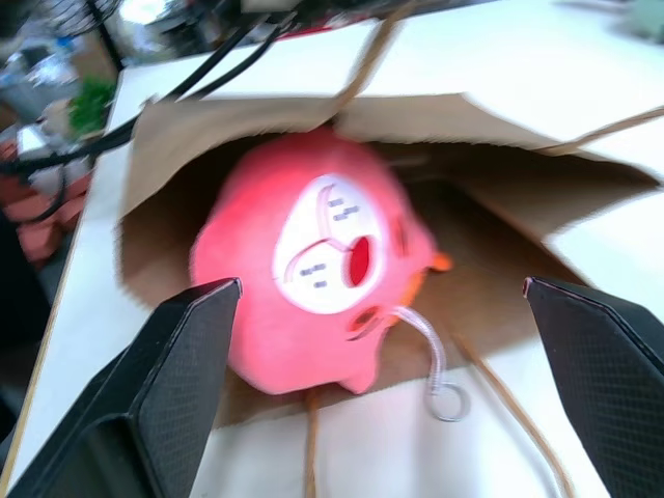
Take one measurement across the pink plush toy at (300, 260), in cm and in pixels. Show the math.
Actual span ≈ 8.1 cm
Opposite edges: (214, 204), (395, 322)
Span in the image = sqrt((395 - 214)^2 + (322 - 204)^2) = 216 px
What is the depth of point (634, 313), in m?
0.071
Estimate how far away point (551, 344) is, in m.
0.092
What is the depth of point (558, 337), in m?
0.089
